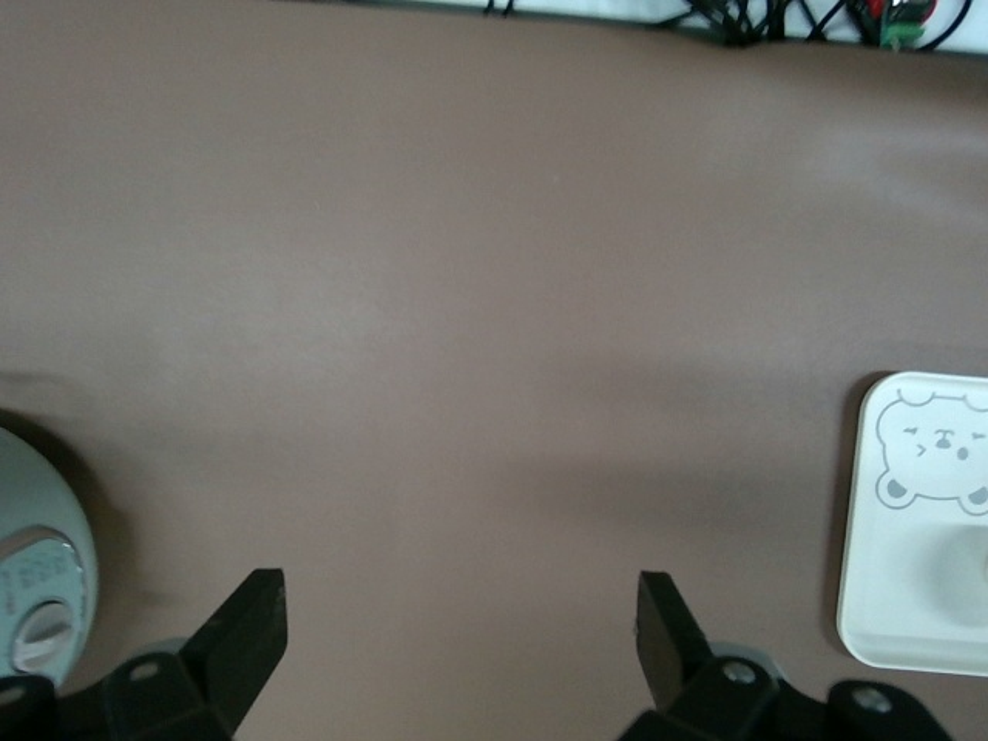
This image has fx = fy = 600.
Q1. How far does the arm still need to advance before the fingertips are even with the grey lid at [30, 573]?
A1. 19.1 centimetres

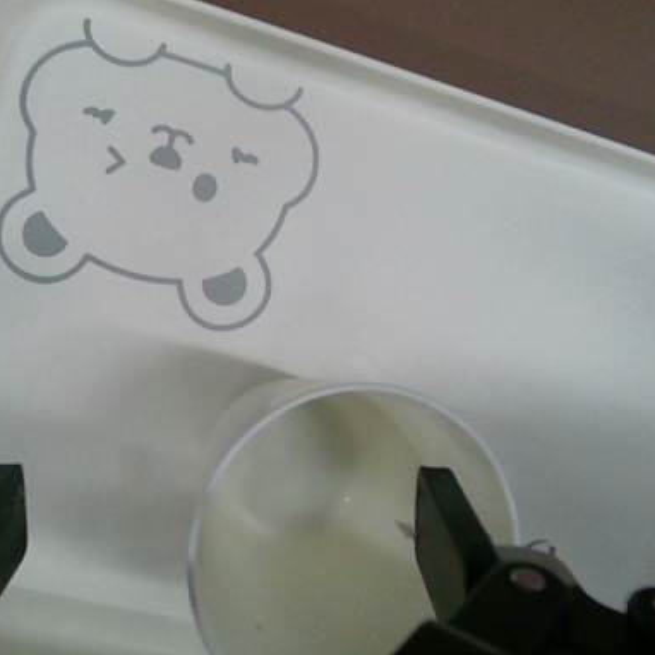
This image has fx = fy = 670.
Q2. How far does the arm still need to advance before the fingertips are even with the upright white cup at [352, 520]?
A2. 5.5 centimetres

